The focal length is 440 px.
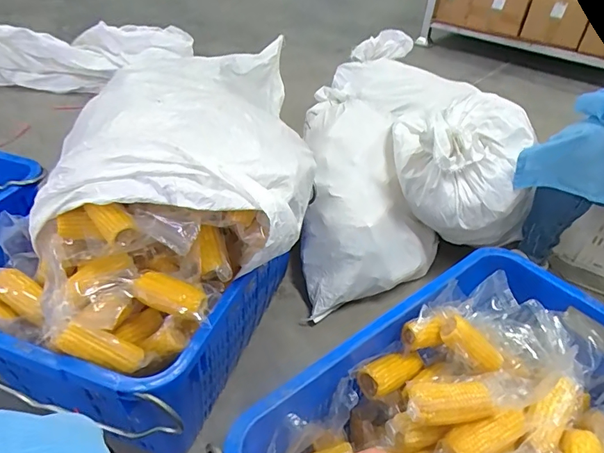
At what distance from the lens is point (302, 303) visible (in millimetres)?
1036

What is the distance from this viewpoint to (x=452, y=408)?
1.777 feet

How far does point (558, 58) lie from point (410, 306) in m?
2.197

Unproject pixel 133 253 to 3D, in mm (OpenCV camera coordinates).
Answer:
(-268, 44, 699)

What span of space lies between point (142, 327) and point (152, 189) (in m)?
0.218

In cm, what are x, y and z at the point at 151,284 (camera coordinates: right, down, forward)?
(-21.3, 8.2, 62.0)

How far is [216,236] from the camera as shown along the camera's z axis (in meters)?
0.705

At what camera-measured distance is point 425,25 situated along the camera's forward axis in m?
2.535

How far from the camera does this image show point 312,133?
1.199m

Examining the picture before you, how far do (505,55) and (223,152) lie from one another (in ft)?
7.432

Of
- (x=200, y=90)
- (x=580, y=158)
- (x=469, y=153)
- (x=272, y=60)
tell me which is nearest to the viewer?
(x=200, y=90)

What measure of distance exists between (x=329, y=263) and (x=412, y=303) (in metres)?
0.353

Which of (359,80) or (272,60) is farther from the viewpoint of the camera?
(359,80)

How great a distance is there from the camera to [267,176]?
666 millimetres

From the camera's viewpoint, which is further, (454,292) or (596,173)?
(596,173)

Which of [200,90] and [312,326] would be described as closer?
[200,90]

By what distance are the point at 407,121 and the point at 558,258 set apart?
0.566 metres

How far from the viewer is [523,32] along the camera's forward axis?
90.08 inches

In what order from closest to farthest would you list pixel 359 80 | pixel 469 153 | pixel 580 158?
1. pixel 580 158
2. pixel 469 153
3. pixel 359 80

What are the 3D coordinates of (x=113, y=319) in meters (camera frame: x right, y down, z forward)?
(-0.259, 0.129, 0.604)

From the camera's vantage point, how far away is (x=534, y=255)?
1.071m

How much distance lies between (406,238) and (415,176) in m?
0.145

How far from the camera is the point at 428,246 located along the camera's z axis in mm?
1072
